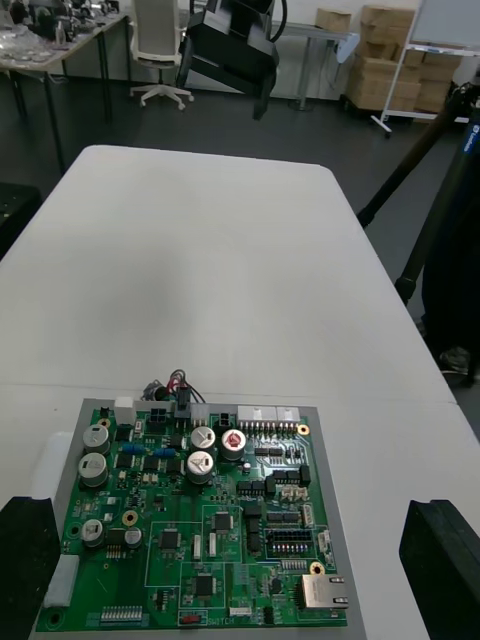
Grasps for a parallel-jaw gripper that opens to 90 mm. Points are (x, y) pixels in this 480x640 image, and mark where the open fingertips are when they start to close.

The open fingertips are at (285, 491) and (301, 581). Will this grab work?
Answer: No

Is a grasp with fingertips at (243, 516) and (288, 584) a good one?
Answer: No

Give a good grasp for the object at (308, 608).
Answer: [[313, 559], [325, 637]]

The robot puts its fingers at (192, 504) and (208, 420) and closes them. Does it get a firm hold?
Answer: Yes

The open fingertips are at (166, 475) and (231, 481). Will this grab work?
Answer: Yes

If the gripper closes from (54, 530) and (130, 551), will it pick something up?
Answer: No

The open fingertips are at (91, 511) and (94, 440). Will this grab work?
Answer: No

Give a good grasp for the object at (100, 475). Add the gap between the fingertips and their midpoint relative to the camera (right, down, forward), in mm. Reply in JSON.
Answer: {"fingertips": [[54, 482], [132, 465]], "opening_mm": 51, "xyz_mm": [-95, 104, 266]}

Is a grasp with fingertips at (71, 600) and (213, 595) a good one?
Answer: No

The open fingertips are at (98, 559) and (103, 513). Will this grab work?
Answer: Yes

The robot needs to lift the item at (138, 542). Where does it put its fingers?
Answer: [[104, 565], [108, 508]]

